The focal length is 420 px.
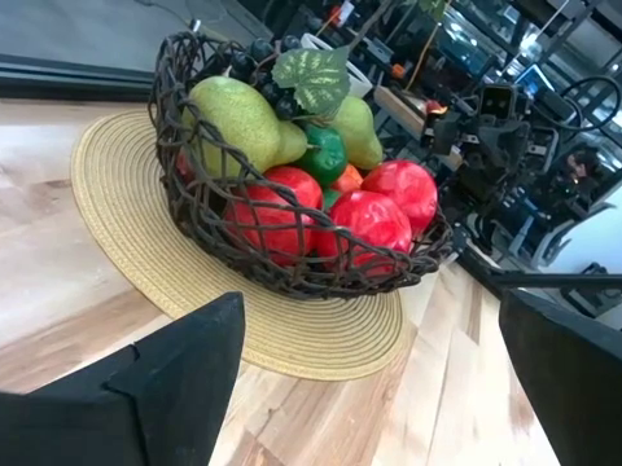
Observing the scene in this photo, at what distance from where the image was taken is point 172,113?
29.1 centimetres

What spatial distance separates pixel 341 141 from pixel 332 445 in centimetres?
25.7

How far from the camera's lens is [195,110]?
27.3 centimetres

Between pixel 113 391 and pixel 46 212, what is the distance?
0.914 ft

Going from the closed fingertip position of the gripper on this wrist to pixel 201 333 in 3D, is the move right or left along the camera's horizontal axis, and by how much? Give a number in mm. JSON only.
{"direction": "left", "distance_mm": 37}

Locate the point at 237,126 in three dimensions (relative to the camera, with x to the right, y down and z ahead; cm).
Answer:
(-4.9, -7.2, 28.5)

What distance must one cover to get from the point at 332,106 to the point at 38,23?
9.331 ft

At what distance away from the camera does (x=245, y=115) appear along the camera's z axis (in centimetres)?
28.9

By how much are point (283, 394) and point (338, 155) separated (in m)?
0.211

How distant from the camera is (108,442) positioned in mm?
55

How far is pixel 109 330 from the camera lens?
0.256 meters

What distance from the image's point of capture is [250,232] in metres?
0.306

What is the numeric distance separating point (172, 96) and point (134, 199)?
102 millimetres

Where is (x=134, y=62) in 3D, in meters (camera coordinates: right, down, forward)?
(-1.156, -1.117, 2.816)

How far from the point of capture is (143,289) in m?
0.291

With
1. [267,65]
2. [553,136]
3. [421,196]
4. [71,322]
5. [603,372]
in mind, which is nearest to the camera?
[603,372]

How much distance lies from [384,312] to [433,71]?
4.876 metres

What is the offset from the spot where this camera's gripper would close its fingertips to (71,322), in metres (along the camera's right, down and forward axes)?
(-0.153, 0.031, 0.137)

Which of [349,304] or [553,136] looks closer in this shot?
[349,304]

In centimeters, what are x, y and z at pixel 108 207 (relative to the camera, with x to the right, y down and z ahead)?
(-15.4, -1.9, 32.8)

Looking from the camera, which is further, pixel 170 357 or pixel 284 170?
pixel 284 170

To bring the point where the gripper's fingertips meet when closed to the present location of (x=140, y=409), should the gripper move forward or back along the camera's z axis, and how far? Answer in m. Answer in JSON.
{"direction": "back", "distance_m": 0.046}

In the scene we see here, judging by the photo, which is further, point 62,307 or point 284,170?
point 284,170

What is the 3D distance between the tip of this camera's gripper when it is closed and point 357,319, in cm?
31.4

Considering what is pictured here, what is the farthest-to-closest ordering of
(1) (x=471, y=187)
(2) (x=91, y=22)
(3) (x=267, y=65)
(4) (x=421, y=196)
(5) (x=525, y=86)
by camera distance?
(2) (x=91, y=22) > (1) (x=471, y=187) > (5) (x=525, y=86) > (4) (x=421, y=196) > (3) (x=267, y=65)

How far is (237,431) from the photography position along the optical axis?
0.254 meters

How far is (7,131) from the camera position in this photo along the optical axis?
1.076 ft
